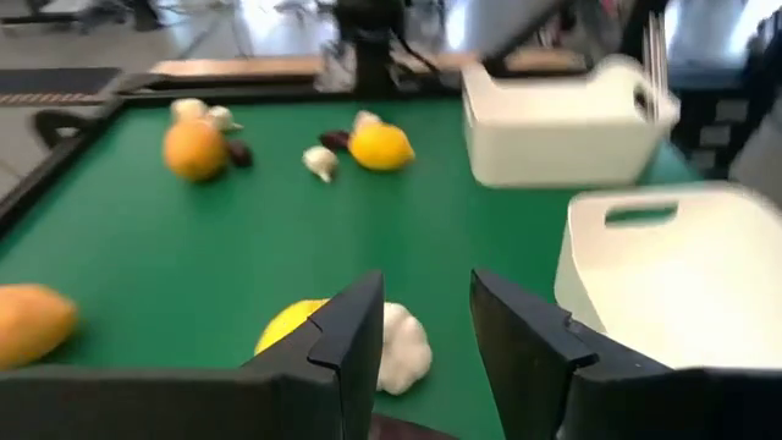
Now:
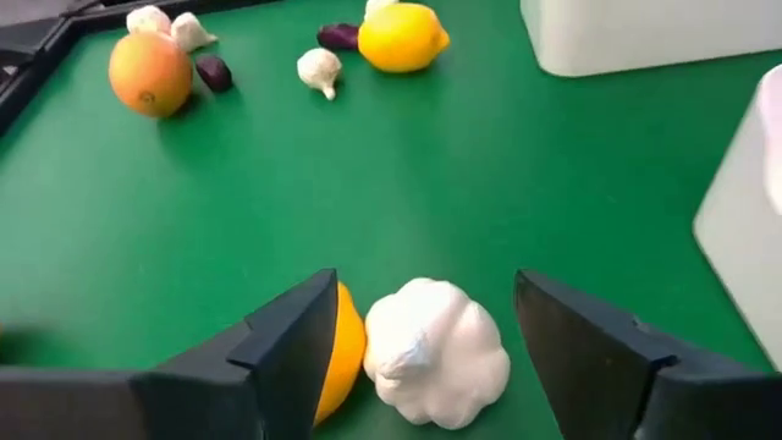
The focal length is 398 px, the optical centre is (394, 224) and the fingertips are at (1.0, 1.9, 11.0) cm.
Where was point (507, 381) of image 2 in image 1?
[430, 363]
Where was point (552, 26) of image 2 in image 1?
[481, 152]
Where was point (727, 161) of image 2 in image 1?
[562, 250]
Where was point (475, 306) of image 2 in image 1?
[413, 318]
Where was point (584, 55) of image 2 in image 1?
[501, 172]
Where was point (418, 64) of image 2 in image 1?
[391, 166]
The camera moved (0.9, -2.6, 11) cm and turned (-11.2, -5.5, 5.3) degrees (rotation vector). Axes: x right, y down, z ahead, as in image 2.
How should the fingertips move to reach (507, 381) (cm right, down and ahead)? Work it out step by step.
Same point in image 1: (430, 363)
Lens distortion: small
With the camera's turn undone = (430, 363) rotated by (11.2, 5.5, -5.3) degrees = (475, 276)
Disparity in y = 276 - 381 = -105 px
Pixels from centre = 276 - 224 = 52 px
Depth = (focal length × move down - pixels from centre × move ahead) / disparity = (398 × (-2.6) - 52 × 11) / (-105) = (-1034.8 - 572) / (-105) = -1606.8 / (-105) = 15.3 cm
Right of the camera = (x - centre x) × depth / focal length = (507 - 394) × 15.3 / 398 = 4.3 cm
Down from the camera = (y - centre y) × depth / focal length = (381 - 224) × 15.3 / 398 = 6.0 cm
From the fingertips = (right, down, depth) - fingertips = (4.3, 6.0, 15.3) - (1.0, 1.9, 11.0) = (3.3, 4.1, 4.3) cm
Is that point where the fingertips would close? no
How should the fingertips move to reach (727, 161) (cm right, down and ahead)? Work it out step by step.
Same point in image 1: (562, 250)
Lens distortion: small
With the camera's turn undone = (562, 250) rotated by (11.2, 5.5, -5.3) degrees = (609, 153)
Disparity in x = 609 - 727 = -118 px
Pixels from centre = 609 - 394 = 215 px
Depth = (focal length × move right - pixels from centre × move ahead) / disparity = (398 × 0.9 - 215 × 11) / (-118) = (358.2 - 2365) / (-118) = -2006.8 / (-118) = 17.0 cm
Right of the camera ≈ 14.5 cm
Down from the camera ≈ -2.7 cm
From the fingertips = (right, down, depth) - fingertips = (14.5, -2.7, 17.0) - (1.0, 1.9, 11.0) = (13.5, -4.6, 6.0) cm
Is that point where the fingertips would close? no
